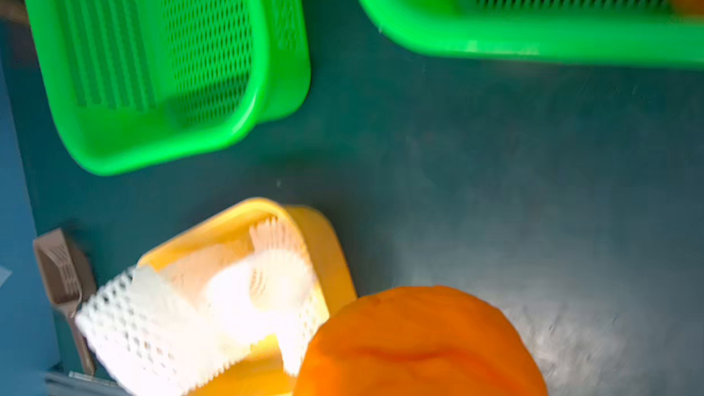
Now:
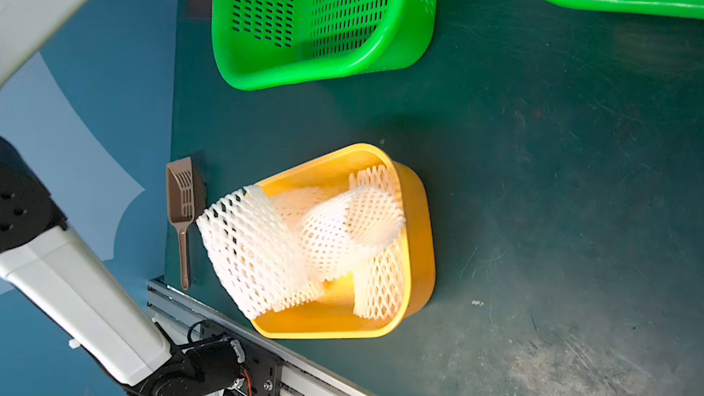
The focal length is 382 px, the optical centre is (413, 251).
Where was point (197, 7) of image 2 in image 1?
[29, 51]
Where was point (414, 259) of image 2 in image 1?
[334, 306]
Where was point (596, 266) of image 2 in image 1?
[507, 277]
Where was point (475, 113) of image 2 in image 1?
[367, 144]
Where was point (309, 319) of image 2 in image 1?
[240, 383]
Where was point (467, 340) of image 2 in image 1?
hidden
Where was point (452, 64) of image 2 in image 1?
[334, 95]
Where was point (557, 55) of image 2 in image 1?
[435, 77]
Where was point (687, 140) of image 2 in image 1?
[564, 148]
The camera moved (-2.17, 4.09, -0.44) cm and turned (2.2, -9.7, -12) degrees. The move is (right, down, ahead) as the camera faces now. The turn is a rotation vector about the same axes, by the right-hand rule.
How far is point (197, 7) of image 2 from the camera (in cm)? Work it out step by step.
Same point in image 1: (29, 51)
Lens distortion: small, but non-square pixels can throw off triangulation
Estimated depth ≈ 63.9 cm
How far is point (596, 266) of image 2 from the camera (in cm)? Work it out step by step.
Same point in image 1: (507, 277)
Lens distortion: small
Corrected for the turn = (507, 277) rotated by (-2.2, 9.7, 12) degrees = (570, 321)
Shift in y = 321 - 266 = 55 px
Pixels from centre = 321 - 251 = 70 px
Depth = (focal length × move down - pixels from centre × move ahead) / shift = (382 × 4.09 - 70 × (-0.44)) / 55 = (1562.38 - (-30.8)) / 55 = 1593.18 / 55 = 29.0 cm
